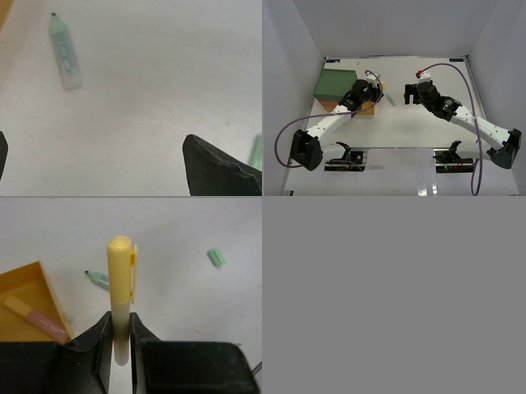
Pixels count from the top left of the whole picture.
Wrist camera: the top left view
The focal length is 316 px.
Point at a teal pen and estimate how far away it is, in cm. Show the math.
Pixel: (64, 53)
Opposite edges: (53, 53), (74, 48)
Span in pixels = sqrt((74 - 53)^2 + (53 - 48)^2) = 22 px
Actual span: about 2.7 cm
Distance = focal length * actual span / span in pixels = 316 * 2.7 / 22 = 38.8 cm
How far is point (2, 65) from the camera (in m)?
0.414
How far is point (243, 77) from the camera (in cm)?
36.7
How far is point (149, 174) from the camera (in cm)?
36.3
